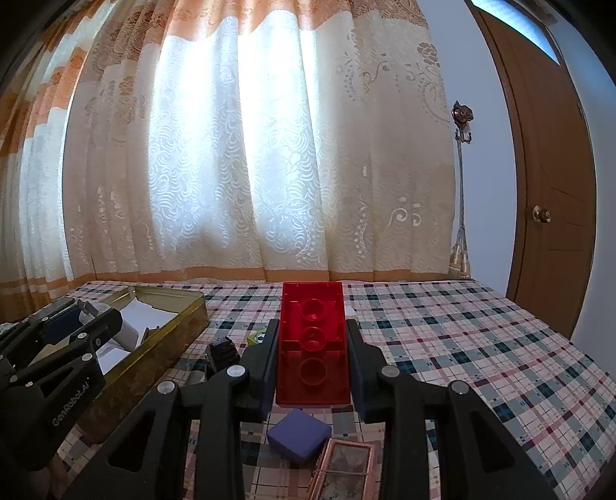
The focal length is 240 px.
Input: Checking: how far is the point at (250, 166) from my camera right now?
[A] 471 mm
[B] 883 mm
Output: A
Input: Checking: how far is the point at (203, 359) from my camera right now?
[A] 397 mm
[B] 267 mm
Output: B
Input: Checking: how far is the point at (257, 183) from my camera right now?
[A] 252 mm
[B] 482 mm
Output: B
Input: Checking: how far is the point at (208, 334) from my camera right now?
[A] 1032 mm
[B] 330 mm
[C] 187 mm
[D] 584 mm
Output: B
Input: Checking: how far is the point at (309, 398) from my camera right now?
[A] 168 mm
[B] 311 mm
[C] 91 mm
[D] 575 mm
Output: C
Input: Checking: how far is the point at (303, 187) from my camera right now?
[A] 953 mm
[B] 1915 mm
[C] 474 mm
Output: C
